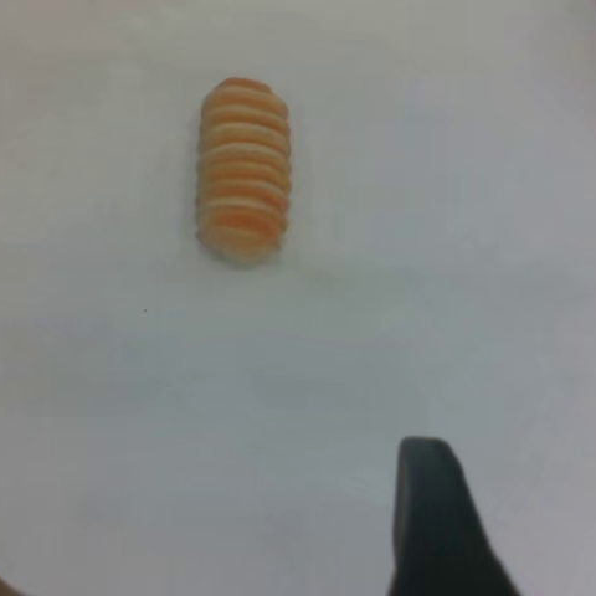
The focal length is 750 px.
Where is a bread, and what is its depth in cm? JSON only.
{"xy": [243, 171], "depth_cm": 48.9}
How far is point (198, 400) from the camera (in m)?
0.455
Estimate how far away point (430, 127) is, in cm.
57.3
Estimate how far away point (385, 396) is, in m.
0.461
